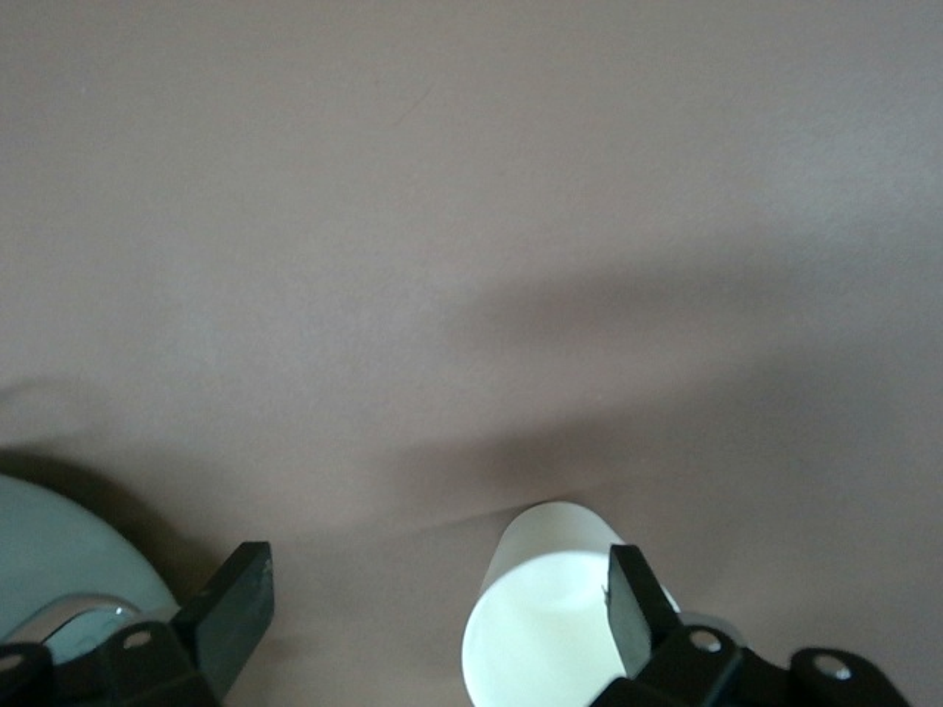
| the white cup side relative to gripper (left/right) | Right |
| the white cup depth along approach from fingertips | 7.3cm |
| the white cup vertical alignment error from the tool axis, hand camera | Down 7.2cm |
